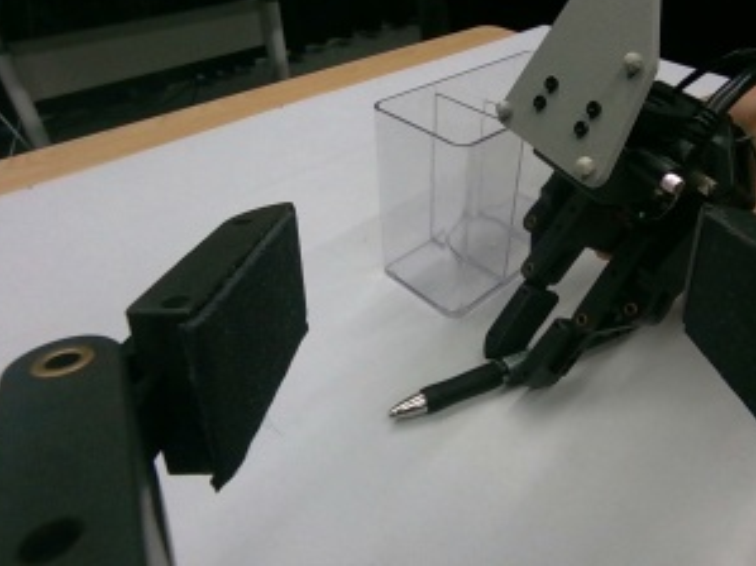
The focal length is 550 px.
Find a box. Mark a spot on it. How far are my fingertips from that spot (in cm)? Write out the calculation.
Where the fingertips would meet: at (507, 294), depth ≈ 11.2 cm
Box: at (461, 200), depth ≈ 24.8 cm
Ahead = object depth − fingertip depth = 24.8 − 11.2 = 13.6 cm
Right of the fingertips ≈ -0.8 cm
Down from the fingertips ≈ -3.4 cm
Straight-line distance = √(ahead² + right² + down²) = √(13.6² + (-0.8)² + (-3.4)²) = 14.0 cm
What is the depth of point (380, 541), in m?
0.202
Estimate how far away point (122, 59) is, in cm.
154.5
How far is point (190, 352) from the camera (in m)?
0.069
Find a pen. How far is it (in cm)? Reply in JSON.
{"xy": [453, 397], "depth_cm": 24.7}
